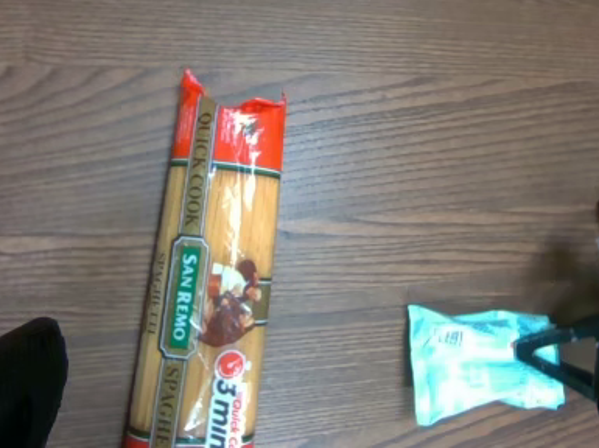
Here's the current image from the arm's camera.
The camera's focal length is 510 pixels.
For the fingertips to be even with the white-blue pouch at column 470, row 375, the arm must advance 0.215 metres.
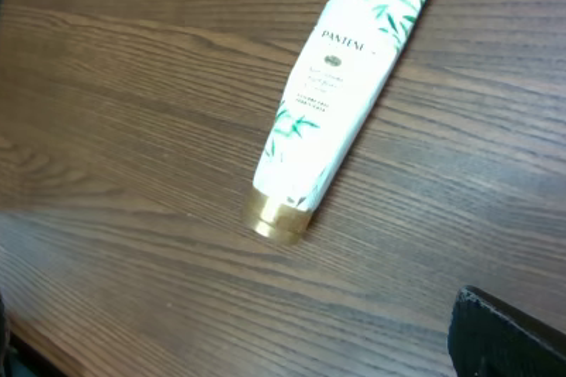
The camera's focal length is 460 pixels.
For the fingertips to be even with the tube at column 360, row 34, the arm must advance 0.244 metres.
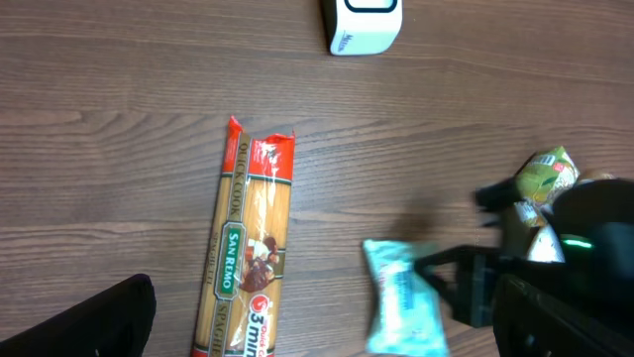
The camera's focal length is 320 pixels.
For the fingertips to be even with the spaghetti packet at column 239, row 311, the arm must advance 0.164 metres.
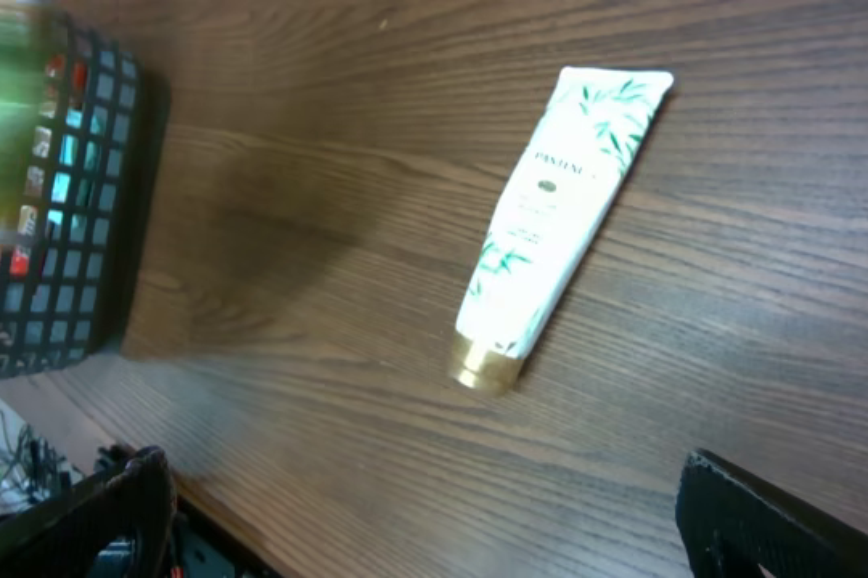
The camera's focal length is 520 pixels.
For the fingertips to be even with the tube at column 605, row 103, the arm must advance 0.258 metres.
